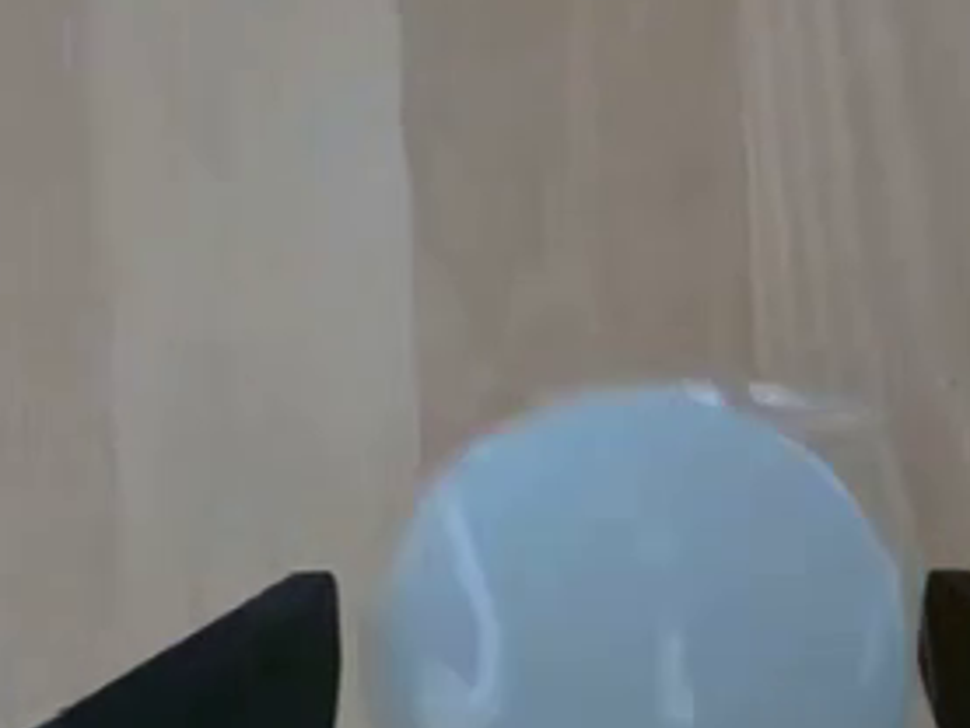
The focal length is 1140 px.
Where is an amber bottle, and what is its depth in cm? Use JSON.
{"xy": [639, 649], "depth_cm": 9.1}
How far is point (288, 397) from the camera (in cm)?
16.4
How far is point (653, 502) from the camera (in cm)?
9.1
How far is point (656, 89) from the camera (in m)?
0.158
